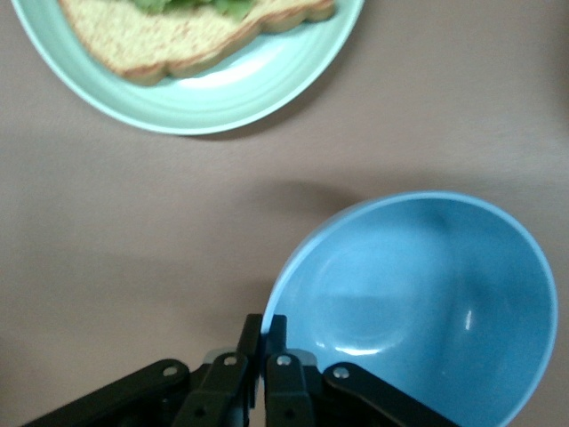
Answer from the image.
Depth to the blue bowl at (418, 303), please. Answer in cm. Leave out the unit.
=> 19.0
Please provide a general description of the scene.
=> A black gripper is at the rim of a blue bowl above a plain greyish-beige surface. In the upper left, a pale green plate holds a slice of bread topped with something green and leafy.
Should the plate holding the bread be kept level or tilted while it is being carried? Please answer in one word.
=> Level
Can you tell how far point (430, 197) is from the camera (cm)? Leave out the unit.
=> 13.5
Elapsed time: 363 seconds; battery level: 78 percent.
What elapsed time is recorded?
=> 363 seconds
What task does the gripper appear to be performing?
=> Grasping a bowl by its rim
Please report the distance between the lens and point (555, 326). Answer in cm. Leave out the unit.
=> 14.5
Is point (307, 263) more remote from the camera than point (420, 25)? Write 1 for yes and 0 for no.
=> 0
